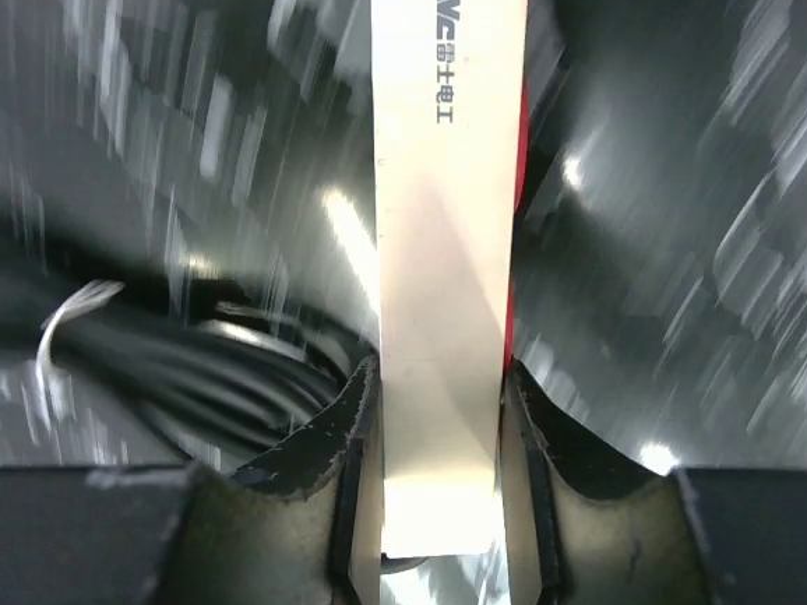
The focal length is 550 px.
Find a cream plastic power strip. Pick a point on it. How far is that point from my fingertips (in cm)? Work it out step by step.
Where the fingertips would meet: at (445, 373), depth ≈ 14.9 cm
Cream plastic power strip: at (440, 213), depth ≈ 10.9 cm
Forward = object depth − fingertip depth = 10.9 − 14.9 = -4.0 cm
Right of the fingertips ≈ -0.1 cm
Down from the fingertips ≈ -3.7 cm
Distance = √(forward² + right² + down²) = √((-4.0)² + (-0.1)² + (-3.7)²) = 5.4 cm
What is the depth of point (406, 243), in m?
0.112
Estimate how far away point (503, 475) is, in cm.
12.1
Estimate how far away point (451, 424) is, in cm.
13.0
